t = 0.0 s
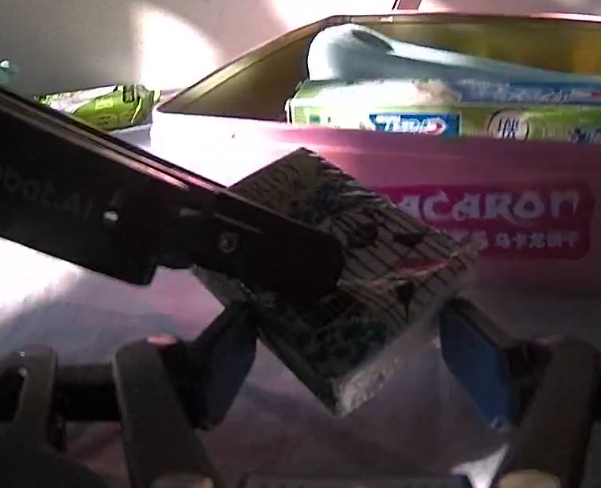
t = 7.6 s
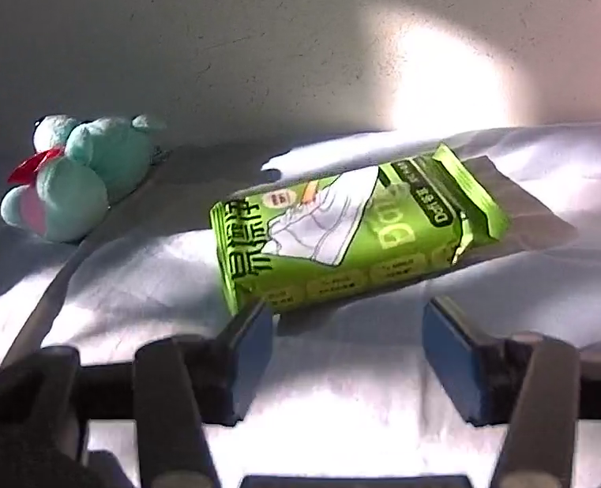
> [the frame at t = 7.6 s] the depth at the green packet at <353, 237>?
26.6 centimeters.
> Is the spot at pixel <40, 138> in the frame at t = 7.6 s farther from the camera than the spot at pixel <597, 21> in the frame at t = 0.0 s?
No.
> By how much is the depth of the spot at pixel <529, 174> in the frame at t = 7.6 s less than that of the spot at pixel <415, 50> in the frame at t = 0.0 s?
6.8 centimeters.
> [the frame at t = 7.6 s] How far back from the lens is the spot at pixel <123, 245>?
35.8 centimeters.
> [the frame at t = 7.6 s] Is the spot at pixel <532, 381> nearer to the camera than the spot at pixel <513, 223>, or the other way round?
The spot at pixel <532, 381>.
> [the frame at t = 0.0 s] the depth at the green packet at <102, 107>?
48.5 centimeters.
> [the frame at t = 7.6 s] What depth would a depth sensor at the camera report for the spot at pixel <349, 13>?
34.3 centimeters.
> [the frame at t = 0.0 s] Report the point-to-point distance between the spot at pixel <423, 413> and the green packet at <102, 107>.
40.0 centimeters.
